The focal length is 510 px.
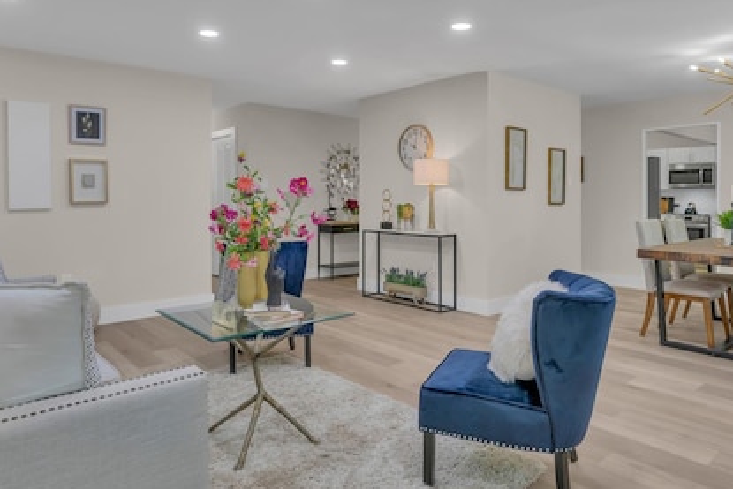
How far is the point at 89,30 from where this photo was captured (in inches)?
143

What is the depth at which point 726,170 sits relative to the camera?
218 inches

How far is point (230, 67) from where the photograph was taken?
470cm

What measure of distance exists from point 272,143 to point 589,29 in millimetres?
4565

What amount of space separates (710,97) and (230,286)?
18.9ft

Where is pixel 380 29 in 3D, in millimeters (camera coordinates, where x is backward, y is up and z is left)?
(-3546, 1577, -107)

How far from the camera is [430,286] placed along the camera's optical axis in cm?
546

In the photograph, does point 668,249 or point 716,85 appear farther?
point 716,85

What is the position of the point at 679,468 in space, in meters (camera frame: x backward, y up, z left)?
(-2.25, -0.96, -1.35)

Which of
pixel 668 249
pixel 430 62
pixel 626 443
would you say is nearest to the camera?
pixel 626 443

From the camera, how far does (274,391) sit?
311 centimetres

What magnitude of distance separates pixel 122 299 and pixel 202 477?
12.9 feet

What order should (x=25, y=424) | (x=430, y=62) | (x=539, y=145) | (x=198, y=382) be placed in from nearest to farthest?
(x=25, y=424) < (x=198, y=382) < (x=430, y=62) < (x=539, y=145)

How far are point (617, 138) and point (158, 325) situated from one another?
584 cm

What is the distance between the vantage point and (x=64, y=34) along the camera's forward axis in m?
3.74

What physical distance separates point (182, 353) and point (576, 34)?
12.4 feet

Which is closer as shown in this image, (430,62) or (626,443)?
(626,443)

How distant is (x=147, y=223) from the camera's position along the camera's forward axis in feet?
16.2

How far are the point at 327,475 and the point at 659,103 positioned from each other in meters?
5.98

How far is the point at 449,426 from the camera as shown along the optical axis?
6.63 feet

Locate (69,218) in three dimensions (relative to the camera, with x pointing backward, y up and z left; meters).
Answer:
(-4.50, 0.25, 2.58)

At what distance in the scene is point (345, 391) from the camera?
309 centimetres

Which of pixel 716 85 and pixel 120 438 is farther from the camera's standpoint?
pixel 716 85
